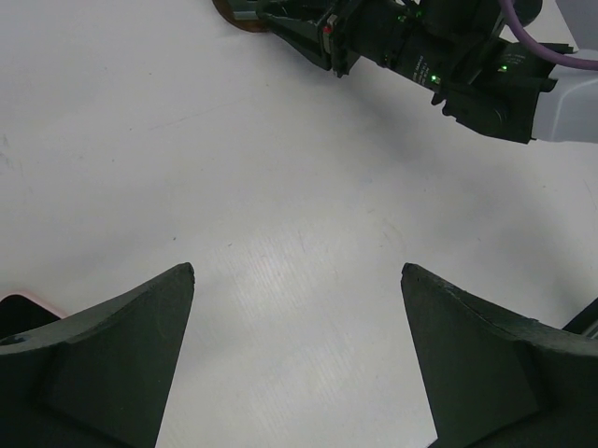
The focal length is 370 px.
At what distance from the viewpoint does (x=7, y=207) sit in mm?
321

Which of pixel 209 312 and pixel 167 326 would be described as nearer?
pixel 167 326

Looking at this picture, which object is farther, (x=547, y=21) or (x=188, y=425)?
(x=547, y=21)

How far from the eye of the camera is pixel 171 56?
15.34 inches

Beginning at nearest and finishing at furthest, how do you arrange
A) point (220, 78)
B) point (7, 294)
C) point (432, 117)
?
point (7, 294) → point (220, 78) → point (432, 117)

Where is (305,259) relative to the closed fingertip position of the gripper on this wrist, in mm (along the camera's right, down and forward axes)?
(6, 15, 251)

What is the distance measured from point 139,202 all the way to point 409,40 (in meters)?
0.30

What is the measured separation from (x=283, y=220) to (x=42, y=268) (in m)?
0.23

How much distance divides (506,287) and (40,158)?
21.78 inches

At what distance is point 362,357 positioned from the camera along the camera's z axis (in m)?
0.40

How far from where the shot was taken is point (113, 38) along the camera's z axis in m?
0.37

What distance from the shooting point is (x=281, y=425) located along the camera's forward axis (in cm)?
36.5

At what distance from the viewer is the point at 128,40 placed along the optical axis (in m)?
0.38

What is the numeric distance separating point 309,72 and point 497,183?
0.30 metres

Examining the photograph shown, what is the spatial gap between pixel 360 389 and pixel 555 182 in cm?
42.7

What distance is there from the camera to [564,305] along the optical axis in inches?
20.11

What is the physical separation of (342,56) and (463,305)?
0.34m

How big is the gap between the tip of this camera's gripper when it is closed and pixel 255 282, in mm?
237

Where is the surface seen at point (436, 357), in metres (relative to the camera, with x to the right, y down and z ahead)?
(0.042, 0.039, 0.112)

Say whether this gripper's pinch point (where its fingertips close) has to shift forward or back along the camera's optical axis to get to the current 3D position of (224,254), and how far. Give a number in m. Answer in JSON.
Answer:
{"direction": "forward", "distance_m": 0.224}

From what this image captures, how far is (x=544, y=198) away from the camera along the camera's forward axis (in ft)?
1.74

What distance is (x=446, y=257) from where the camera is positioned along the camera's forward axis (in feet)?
1.51

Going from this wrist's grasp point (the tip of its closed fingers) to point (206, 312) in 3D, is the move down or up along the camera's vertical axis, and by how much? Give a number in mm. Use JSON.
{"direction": "down", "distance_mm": 64}

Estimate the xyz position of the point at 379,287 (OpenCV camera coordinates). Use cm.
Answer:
(9.1, 6.6, 42.4)

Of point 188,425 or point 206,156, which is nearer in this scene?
point 188,425

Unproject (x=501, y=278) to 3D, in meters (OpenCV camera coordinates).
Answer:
(0.265, 0.065, 0.482)

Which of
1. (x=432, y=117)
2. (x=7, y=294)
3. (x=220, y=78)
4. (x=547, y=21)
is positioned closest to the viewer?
(x=7, y=294)
